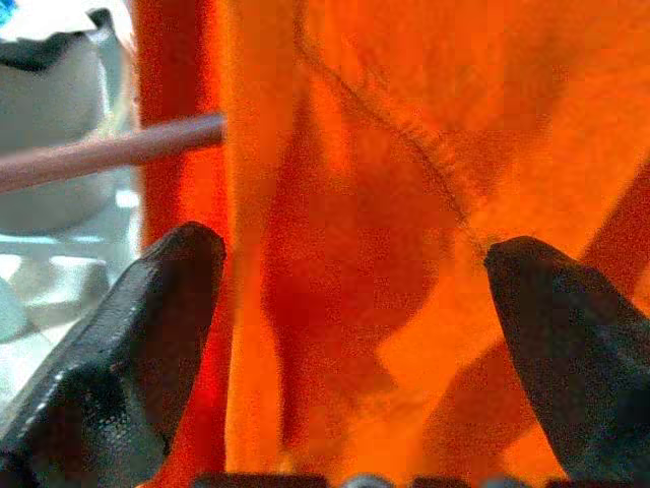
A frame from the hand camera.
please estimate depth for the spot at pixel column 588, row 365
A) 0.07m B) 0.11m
A
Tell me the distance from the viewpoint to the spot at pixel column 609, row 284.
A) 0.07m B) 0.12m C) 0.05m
A
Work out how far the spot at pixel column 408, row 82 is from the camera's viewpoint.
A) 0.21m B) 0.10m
B
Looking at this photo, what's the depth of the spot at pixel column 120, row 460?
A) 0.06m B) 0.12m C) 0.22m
A
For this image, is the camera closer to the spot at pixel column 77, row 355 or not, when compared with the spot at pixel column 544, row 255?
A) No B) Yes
B
